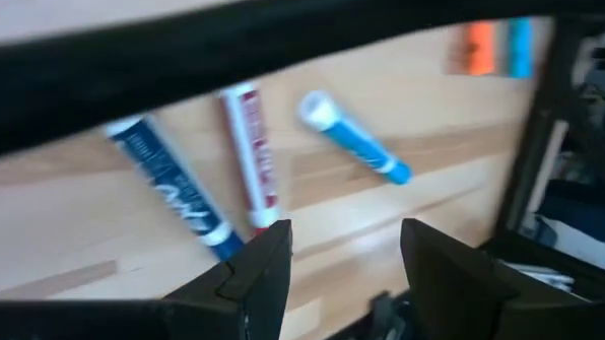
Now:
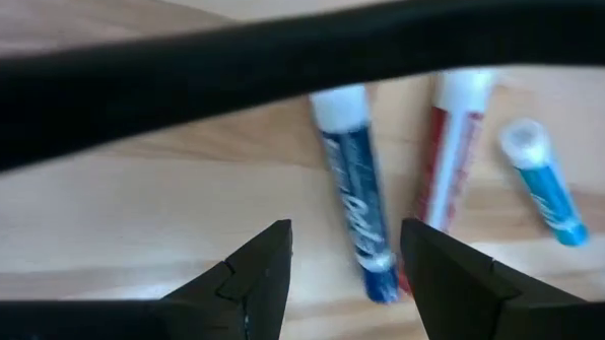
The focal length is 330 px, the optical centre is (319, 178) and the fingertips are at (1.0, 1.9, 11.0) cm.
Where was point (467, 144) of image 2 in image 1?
[252, 120]
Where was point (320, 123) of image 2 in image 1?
[106, 131]
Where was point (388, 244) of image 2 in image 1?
[218, 217]
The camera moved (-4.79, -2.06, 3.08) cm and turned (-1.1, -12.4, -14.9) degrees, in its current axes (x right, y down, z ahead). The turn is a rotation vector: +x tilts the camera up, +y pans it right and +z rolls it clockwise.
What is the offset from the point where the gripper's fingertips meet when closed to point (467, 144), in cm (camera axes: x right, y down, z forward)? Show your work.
In image 1: (252, 120)
Lens distortion: small
With the camera's turn undone = (252, 120) rotated by (1.1, 12.4, 14.9) degrees = (341, 108)
Disparity in x = 341 - 467 = -126 px
Pixels from centre = 341 - 319 = 22 px
Depth = (focal length × move right - pixels from centre × move ahead) / disparity = (330 × (-4.79) - 22 × 3.08) / (-126) = (-1580.7 - 67.76) / (-126) = -1648.46 / (-126) = 13.1 cm
Right of the camera = (x - centre x) × depth / focal length = (467 - 319) × 13.1 / 330 = 5.9 cm
Down from the camera = (y - centre y) × depth / focal length = (144 - 178) × 13.1 / 330 = -1.3 cm
From the fingertips = (right, down, depth) - fingertips = (5.9, -1.3, 13.1) - (1.0, 1.9, 11.0) = (4.9, -3.2, 2.1) cm
Is that point where the fingertips would close? no
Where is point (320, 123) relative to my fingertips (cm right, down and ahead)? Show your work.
In image 1: (106, 131)
Lens distortion: small
With the camera's turn undone = (106, 131) rotated by (1.1, 12.4, 14.9) degrees = (212, 90)
Disparity in x = 212 - 320 = -108 px
Pixels from centre = 212 - 319 = -107 px
Depth = (focal length × move right - pixels from centre × move ahead) / disparity = (330 × (-4.79) - (-107) × 3.08) / (-108) = (-1580.7 - (-329.56)) / (-108) = -1251.14 / (-108) = 11.6 cm
Right of the camera = (x - centre x) × depth / focal length = (320 - 319) × 11.6 / 330 = 0.0 cm
Down from the camera = (y - centre y) × depth / focal length = (123 - 178) × 11.6 / 330 = -1.9 cm
From the fingertips = (right, down, depth) - fingertips = (0.0, -1.9, 11.6) - (1.0, 1.9, 11.0) = (-1.0, -3.8, 0.6) cm
Is that point where the fingertips would close? no
